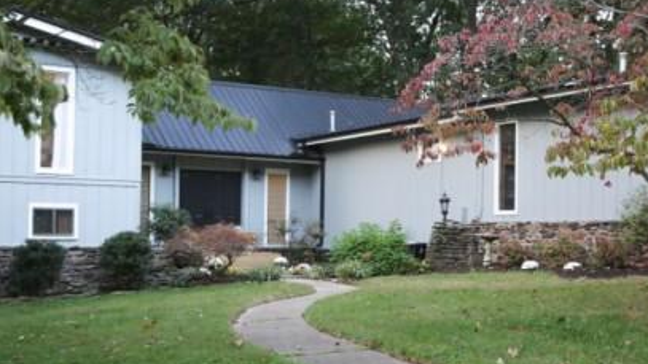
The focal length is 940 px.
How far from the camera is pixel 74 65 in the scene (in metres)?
16.0

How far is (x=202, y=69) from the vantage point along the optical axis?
24.6ft

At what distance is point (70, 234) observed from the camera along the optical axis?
1634 centimetres

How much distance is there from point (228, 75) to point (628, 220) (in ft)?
76.3

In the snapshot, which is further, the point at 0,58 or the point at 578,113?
the point at 578,113

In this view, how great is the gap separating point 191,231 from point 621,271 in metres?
7.46

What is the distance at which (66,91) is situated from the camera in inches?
212

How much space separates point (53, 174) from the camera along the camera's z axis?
16199 millimetres

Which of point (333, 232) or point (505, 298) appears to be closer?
point (505, 298)

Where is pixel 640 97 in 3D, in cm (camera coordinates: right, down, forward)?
(326, -87, 969)

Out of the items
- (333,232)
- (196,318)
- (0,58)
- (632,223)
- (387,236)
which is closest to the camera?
(0,58)

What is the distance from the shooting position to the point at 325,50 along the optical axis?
115 feet

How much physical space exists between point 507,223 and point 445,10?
16.3 m

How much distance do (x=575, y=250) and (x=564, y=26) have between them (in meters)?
6.40

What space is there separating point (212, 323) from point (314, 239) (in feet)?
38.3

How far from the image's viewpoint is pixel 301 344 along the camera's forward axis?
8.43m

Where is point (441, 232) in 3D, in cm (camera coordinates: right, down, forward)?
(226, 98, 1802)

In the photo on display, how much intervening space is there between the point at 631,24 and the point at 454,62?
1978mm

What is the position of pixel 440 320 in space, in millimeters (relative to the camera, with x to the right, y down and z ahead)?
(1150, 1372, 9313)

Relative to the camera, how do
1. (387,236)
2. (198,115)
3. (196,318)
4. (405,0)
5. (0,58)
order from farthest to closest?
(405,0) > (387,236) > (196,318) > (198,115) > (0,58)

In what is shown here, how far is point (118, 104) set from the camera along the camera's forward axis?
1691cm

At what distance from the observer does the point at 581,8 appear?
10280mm

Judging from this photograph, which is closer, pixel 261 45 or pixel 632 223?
pixel 632 223
